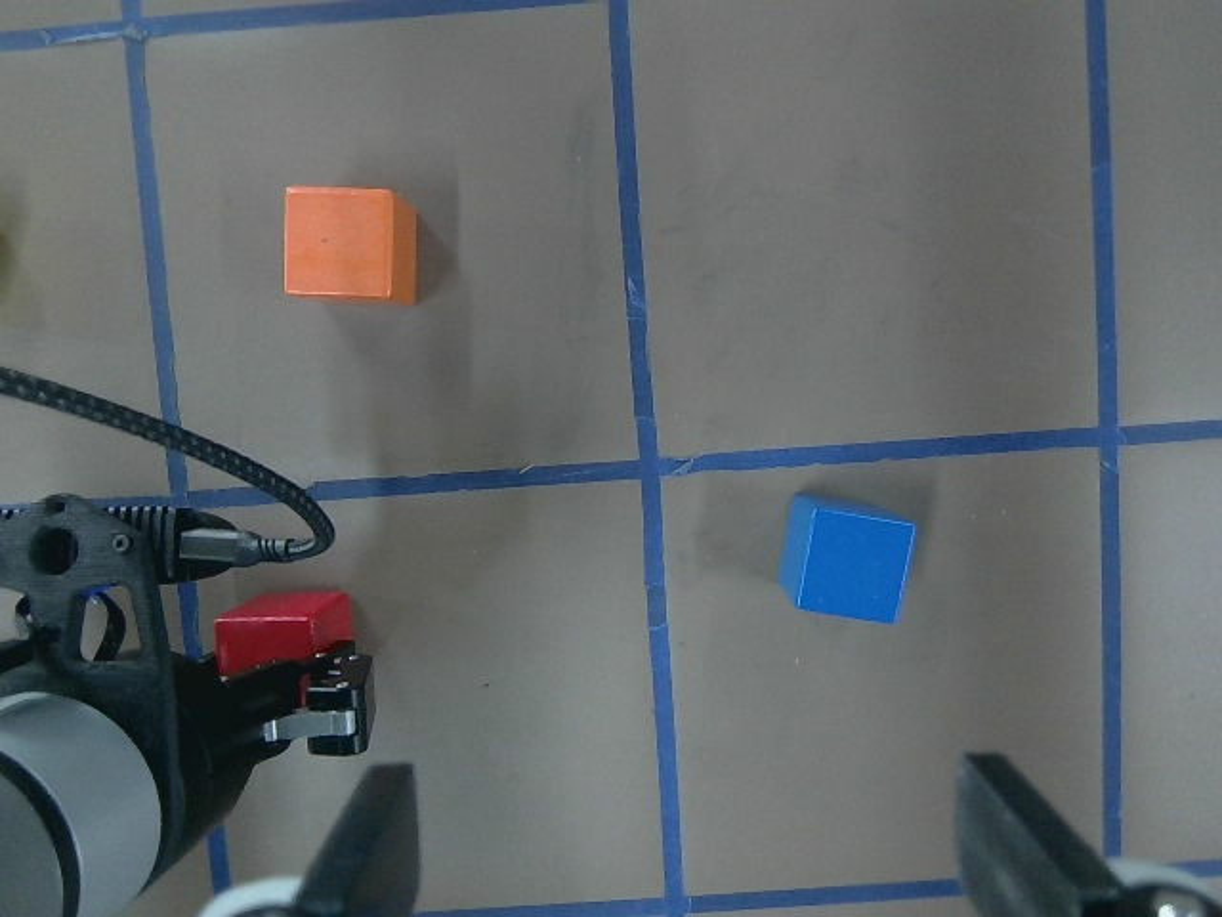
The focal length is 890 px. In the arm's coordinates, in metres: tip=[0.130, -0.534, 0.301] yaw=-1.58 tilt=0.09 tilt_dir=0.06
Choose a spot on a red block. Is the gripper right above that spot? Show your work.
Red block: pixel (281, 625)
Going straight down, the gripper lands at: (644, 554)
Offset right in the image ~ -0.172 m
Offset up in the image ~ -0.024 m
Image right, in the arm's axes = (cos(yaw), sin(yaw)) = (cos(-1.58), sin(-1.58)) = (-0.009, -1.000)
Image up, in the arm's axes = (-sin(yaw), cos(yaw)) = (1.000, -0.009)
Move = offset right * image right + offset up * image up = -0.172 * (-0.009, -1.000) + (-0.024) * (1.000, -0.009) = (-0.022, 0.172) m
Target = tip + move = (0.130, -0.534) + (-0.022, 0.172) = (0.108, -0.362) m
Length of the move = sqrt((-0.022)**2 + 0.172**2) = 0.173 m
Lined up (within 0.02 m)? 0.173 >= 0.02, so no
